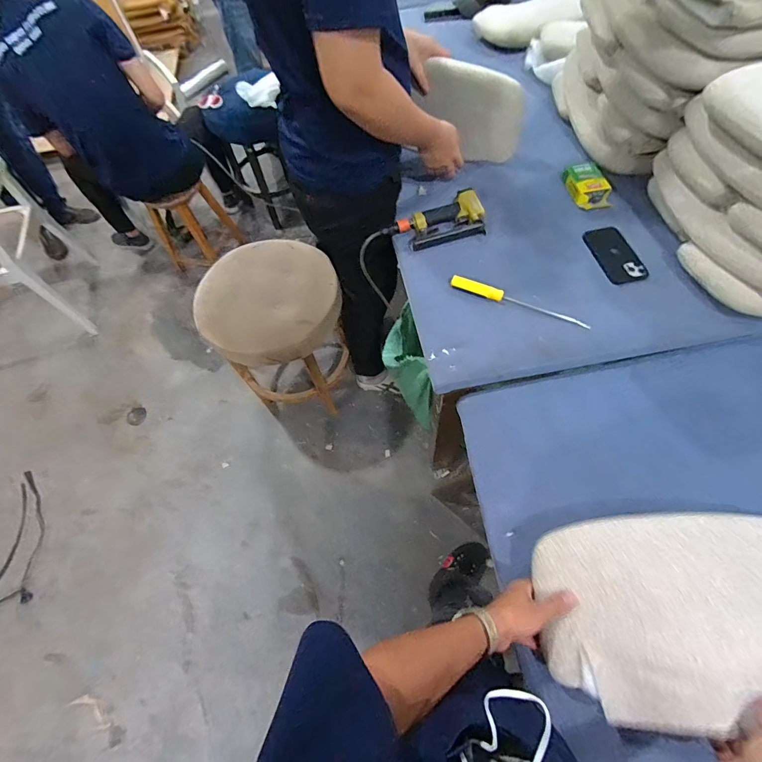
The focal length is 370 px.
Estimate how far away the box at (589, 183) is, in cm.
93.0
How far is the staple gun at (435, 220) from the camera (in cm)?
90.9
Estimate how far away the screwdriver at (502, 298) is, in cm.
78.9
